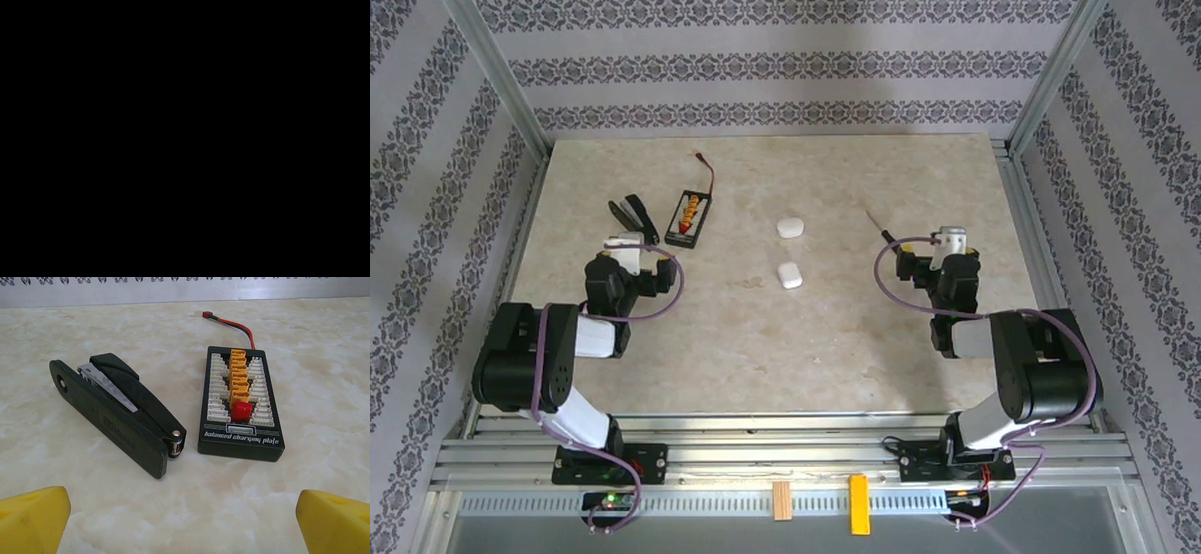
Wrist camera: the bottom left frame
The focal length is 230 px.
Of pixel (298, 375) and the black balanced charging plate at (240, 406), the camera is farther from pixel (298, 375).
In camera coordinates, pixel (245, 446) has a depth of 18 centimetres.
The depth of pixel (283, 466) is 19 centimetres.
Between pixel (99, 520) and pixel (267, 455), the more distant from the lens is pixel (267, 455).
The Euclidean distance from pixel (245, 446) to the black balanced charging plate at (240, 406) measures 4 centimetres.
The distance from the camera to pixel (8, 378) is 26 centimetres.
